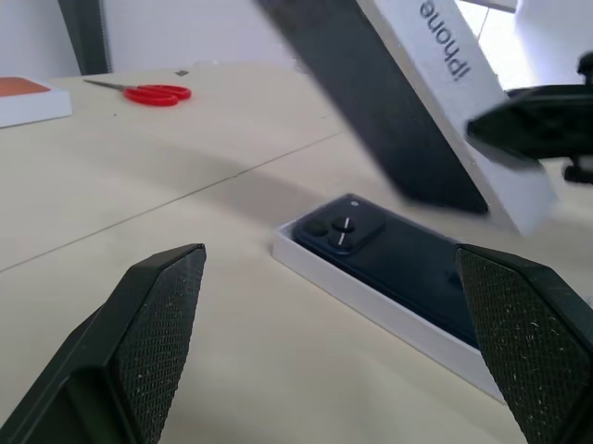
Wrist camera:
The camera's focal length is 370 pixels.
Is the white box at pixel x=390, y=313 less than 0.3m away from where the picture was taken? yes
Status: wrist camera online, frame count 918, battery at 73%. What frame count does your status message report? The status message reports a frame count of 918.
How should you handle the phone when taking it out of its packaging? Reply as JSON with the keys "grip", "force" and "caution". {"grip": "hold it by its side edges", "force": "gentle", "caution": "avoid pressing on the camera lenses or dropping it"}
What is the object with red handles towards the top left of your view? A pair of scissors
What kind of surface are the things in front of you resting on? A pale tabletop
distance from camera to the spot at x=374, y=17? I need it in meters. No need to be exact. about 0.14m
